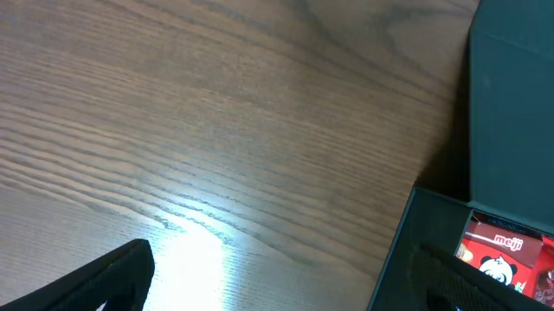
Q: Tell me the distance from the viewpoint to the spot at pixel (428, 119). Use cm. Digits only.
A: 28.2
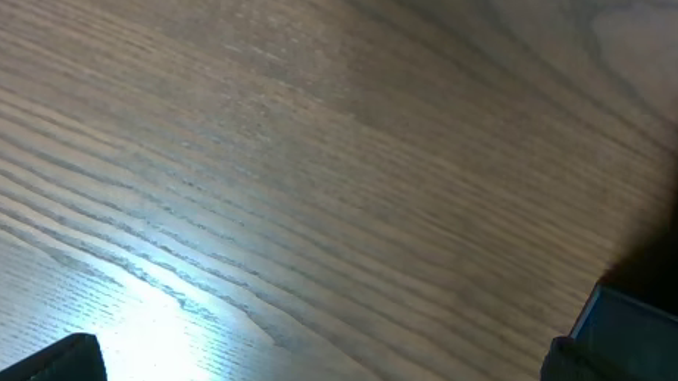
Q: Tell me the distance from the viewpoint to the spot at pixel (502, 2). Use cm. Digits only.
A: 28.0
